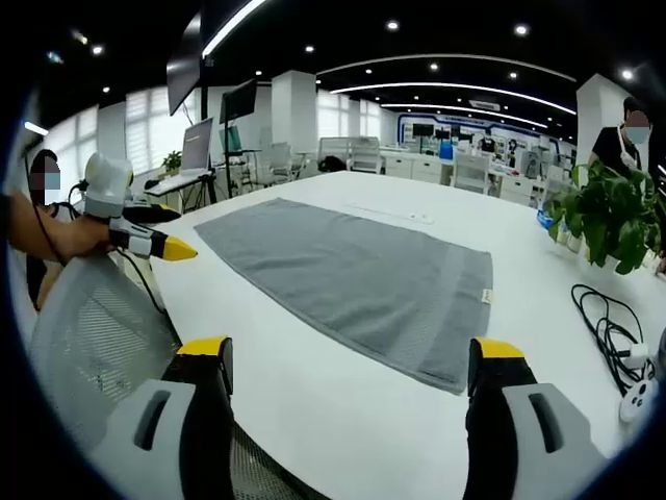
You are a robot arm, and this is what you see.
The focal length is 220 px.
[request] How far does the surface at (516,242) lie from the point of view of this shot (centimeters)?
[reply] approximately 46.1 centimeters
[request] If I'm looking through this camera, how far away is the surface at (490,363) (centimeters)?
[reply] approximately 6.9 centimeters
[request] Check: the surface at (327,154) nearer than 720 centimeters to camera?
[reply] yes
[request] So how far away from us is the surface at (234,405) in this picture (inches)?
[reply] approximately 5.9 inches
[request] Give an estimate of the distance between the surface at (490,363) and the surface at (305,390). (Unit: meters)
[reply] approximately 0.175 meters
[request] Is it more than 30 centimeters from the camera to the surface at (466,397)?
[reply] no
